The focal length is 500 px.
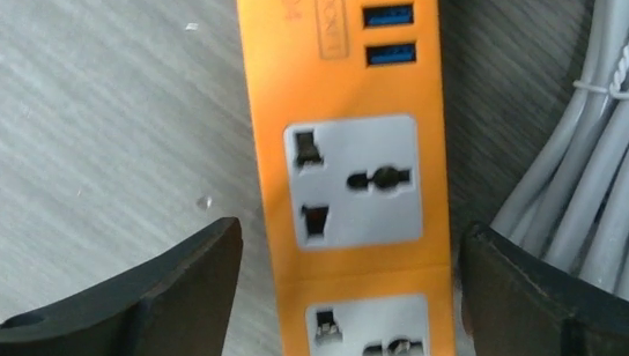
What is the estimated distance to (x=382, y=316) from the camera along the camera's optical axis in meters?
0.130

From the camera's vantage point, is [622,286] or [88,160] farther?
[88,160]

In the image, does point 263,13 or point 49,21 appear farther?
point 49,21

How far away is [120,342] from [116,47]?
0.334 feet

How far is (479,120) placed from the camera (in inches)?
6.07

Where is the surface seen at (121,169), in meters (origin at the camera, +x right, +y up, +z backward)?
(-0.060, 0.003, -0.162)

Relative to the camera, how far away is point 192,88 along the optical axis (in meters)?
0.155

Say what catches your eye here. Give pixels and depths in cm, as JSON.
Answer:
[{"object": "orange socket strip", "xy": [348, 2], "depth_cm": 11.3}]

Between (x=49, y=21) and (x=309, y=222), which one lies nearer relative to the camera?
(x=309, y=222)

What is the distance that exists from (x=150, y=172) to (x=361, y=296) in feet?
0.257

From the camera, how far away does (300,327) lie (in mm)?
132

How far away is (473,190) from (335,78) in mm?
69

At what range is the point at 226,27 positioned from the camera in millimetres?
151

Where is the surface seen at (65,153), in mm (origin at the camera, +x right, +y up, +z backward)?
(-77, 8, -161)

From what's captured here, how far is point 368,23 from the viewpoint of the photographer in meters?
0.115

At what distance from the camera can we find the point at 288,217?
0.410 feet

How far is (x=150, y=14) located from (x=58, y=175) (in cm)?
5.8

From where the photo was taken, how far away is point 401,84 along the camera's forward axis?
11.6 centimetres
